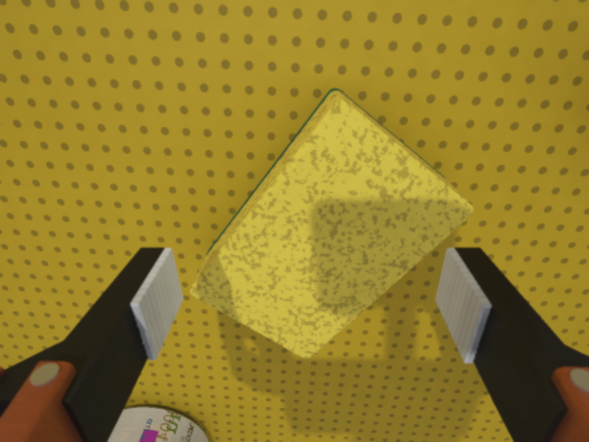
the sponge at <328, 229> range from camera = 13.1 centimeters
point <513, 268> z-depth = 17.6 centimeters
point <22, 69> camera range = 14.0 centimeters
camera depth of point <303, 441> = 24.9 centimeters
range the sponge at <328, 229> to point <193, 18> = 9.2 centimeters
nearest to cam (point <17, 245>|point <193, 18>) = point <193, 18>
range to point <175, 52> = 13.5 centimeters
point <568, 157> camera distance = 14.9 centimeters
